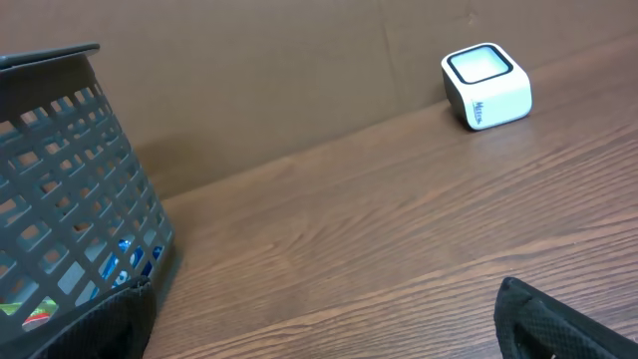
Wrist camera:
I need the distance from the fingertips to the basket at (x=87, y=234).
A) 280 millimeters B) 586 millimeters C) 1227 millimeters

A)

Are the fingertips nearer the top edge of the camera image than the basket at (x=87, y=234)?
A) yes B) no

B)

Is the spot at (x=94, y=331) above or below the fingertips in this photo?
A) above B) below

B)

